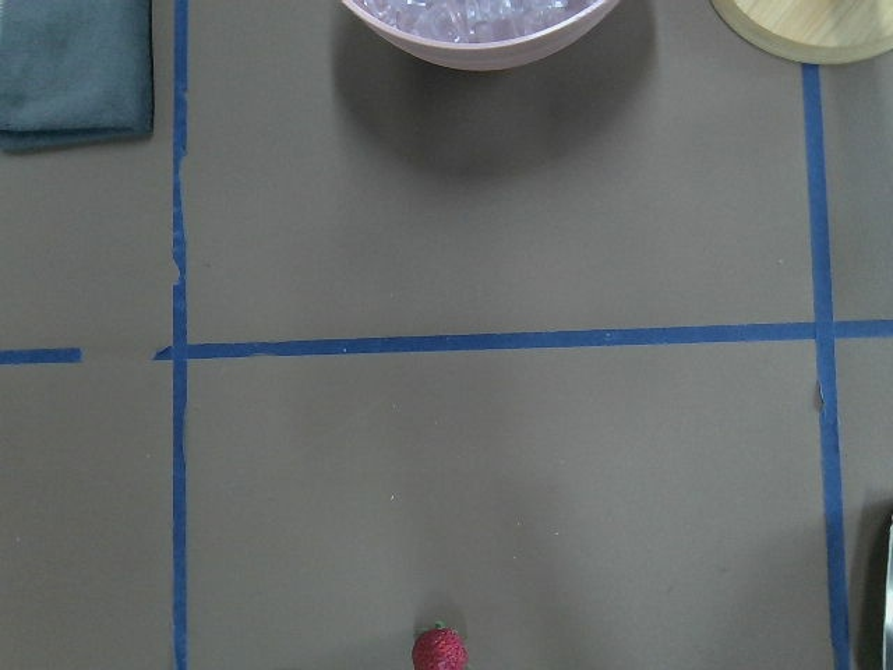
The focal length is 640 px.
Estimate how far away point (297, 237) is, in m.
0.42
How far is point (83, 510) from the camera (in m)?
0.43
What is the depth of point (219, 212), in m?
0.43
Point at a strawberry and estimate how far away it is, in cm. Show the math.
Pixel: (438, 649)
Opposite edges: (415, 646), (462, 646)
Apparent size = 462 - 415 = 47 px
True size ≈ 2.8 cm
Distance = focal length * true size / apparent size = 640 * 2.8 / 47 = 38.1 cm
